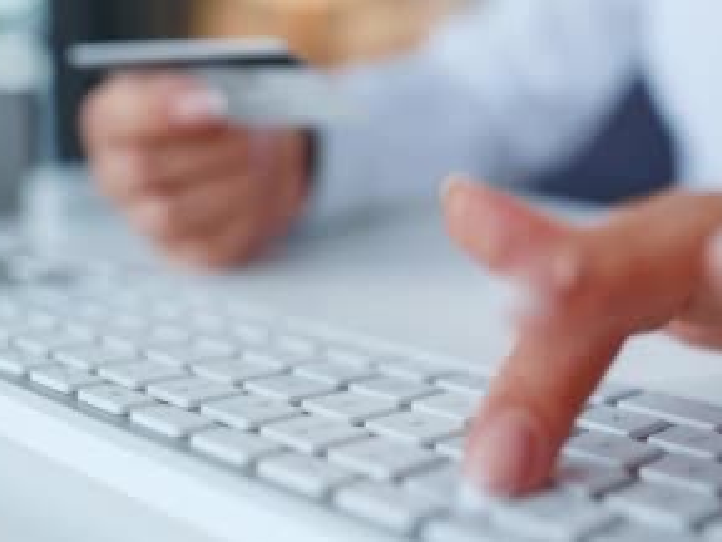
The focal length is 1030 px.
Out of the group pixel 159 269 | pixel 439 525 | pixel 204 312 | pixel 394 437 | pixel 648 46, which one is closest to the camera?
pixel 439 525

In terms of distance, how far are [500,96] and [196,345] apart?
70 cm

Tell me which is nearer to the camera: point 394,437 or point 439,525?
point 439,525

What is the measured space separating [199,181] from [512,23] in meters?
0.50

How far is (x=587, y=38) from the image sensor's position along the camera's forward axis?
1.03 metres

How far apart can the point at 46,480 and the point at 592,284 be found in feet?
0.57

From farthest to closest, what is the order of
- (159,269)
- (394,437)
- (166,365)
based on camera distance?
1. (159,269)
2. (166,365)
3. (394,437)

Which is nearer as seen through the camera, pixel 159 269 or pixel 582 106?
pixel 159 269

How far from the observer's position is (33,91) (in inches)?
31.8

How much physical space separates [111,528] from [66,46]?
0.72 m

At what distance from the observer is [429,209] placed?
32.6 inches

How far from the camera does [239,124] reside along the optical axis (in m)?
0.68

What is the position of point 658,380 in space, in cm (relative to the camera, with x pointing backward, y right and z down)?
(-37, 11, 4)

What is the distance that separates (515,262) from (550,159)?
922mm

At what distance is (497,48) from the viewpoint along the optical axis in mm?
1030

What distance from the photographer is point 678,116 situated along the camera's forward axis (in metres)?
0.93

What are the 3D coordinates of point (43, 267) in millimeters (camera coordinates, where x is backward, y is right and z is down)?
(-538, -157, -2)

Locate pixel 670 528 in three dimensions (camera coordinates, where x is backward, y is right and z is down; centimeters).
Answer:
(-21, 6, 5)

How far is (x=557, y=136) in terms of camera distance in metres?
1.09

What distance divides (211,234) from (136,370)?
0.98 feet

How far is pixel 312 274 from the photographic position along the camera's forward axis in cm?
61

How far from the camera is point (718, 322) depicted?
0.93 feet

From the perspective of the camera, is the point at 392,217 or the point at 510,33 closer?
the point at 392,217
